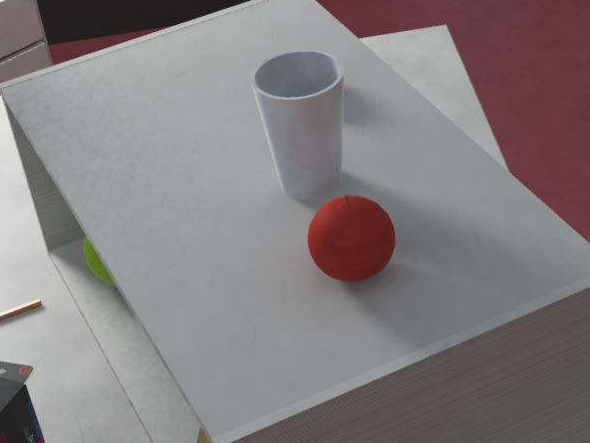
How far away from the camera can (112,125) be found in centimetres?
115.9

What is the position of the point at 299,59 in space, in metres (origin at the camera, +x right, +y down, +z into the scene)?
(0.003, -0.125, 1.028)

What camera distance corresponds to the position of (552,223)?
0.984m

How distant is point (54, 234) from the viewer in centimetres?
134.0

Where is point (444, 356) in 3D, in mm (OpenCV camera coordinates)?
(101, 91, 895)

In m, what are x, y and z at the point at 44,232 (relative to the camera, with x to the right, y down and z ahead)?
(-0.251, 0.011, 1.334)

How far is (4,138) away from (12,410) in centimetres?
52.1

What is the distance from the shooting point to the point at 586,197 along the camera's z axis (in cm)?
255.4

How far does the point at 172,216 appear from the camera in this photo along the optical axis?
1.044m

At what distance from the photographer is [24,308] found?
4.226ft

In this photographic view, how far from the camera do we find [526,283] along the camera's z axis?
3.066ft

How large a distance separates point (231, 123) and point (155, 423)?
0.265 m

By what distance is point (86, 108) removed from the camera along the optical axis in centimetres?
118.6

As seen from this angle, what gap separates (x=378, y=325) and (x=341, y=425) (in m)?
0.076

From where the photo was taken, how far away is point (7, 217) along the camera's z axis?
1.418 meters
